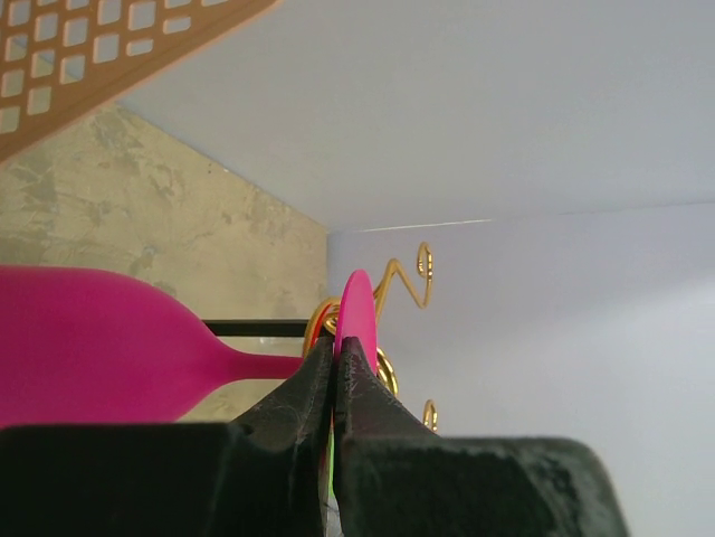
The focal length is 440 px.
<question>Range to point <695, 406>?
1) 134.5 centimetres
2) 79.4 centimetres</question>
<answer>2) 79.4 centimetres</answer>
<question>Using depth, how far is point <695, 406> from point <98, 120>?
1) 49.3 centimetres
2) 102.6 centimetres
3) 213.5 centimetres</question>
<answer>2) 102.6 centimetres</answer>
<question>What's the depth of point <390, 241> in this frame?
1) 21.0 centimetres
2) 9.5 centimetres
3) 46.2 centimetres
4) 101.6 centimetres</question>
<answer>4) 101.6 centimetres</answer>
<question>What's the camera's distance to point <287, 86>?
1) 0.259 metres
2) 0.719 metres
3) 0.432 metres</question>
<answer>3) 0.432 metres</answer>
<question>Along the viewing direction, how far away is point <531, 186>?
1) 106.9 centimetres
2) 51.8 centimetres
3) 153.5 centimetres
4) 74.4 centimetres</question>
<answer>4) 74.4 centimetres</answer>
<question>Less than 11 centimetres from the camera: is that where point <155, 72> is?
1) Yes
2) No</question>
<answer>2) No</answer>
